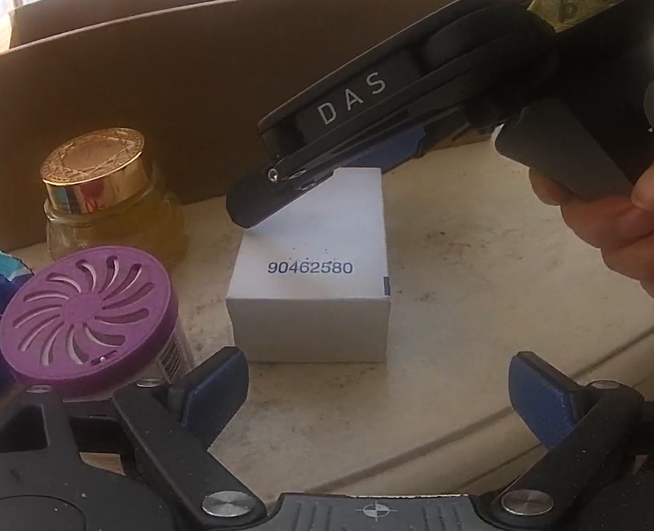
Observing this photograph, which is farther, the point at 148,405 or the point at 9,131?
the point at 9,131

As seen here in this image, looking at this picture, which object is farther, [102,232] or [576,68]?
[102,232]

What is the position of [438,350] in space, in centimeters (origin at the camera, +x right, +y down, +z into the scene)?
(4.6, 3.6, 20.6)

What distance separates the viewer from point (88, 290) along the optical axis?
16.7 centimetres

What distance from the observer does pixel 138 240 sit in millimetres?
223

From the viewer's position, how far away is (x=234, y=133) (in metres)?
0.283

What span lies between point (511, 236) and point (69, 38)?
0.848 feet

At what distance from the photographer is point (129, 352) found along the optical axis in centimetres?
14.3

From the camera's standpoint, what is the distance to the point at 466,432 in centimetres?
17.4

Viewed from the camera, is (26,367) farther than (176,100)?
No

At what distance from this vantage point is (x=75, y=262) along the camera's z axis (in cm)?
17.8

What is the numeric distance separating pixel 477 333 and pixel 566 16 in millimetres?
137

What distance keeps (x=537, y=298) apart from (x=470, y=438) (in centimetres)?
8.6

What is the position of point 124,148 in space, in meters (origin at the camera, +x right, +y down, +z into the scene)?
(-0.096, -0.053, 0.219)

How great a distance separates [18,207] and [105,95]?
0.085 metres

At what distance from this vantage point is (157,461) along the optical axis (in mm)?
75

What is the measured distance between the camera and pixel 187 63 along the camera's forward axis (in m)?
0.248

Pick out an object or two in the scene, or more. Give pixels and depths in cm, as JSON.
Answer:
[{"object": "purple-lidded can", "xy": [91, 321], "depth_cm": 15.4}, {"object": "gold lid", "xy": [111, 200], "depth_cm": 20.8}, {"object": "large open cardboard box", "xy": [189, 79], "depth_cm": 25.3}, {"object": "white box", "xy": [313, 267], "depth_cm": 19.0}, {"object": "pale table", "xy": [485, 254], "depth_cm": 25.2}]
